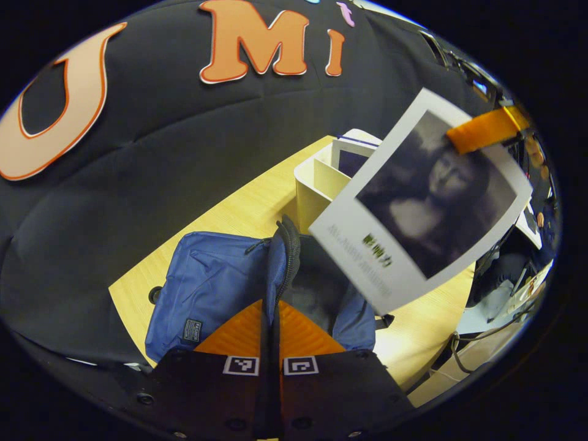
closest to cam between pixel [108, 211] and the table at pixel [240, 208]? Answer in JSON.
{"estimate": "pixel [108, 211]"}
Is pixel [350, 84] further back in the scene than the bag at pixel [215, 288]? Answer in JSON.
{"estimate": true}
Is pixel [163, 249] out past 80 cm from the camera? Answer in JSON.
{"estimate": false}
